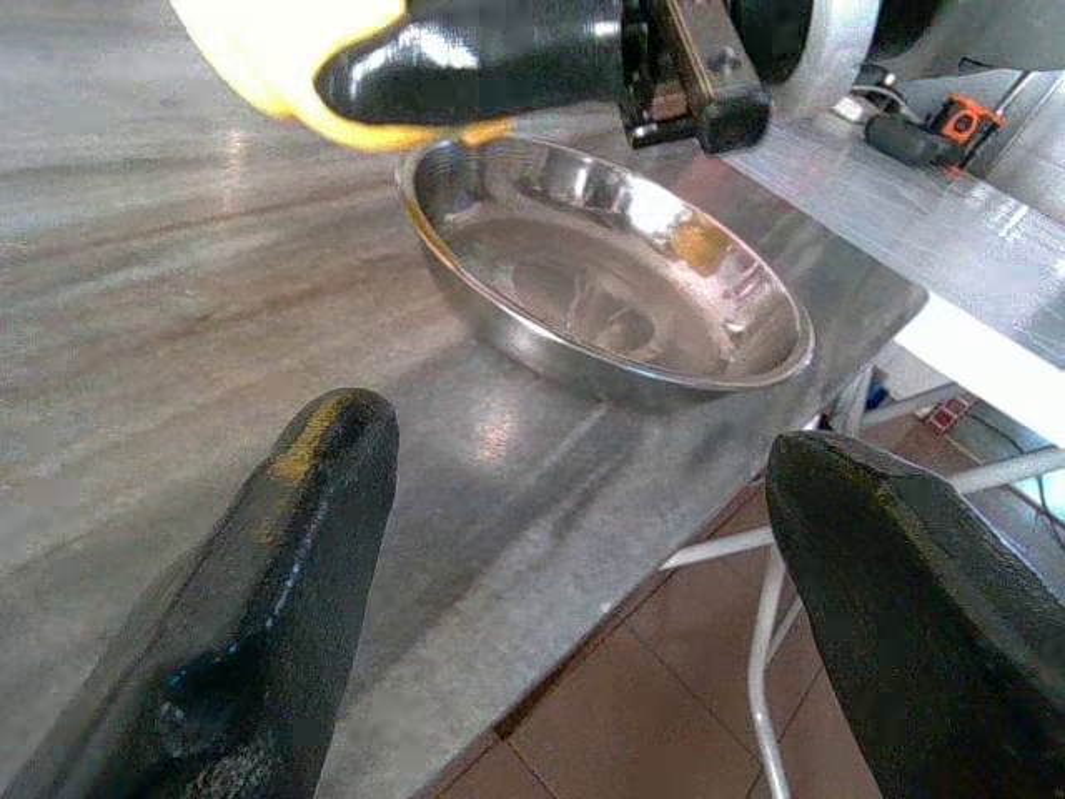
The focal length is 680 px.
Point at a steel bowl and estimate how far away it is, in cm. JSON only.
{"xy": [583, 267], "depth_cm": 26.9}
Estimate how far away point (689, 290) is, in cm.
28.1
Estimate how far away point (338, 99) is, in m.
0.14
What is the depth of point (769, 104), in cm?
11.8
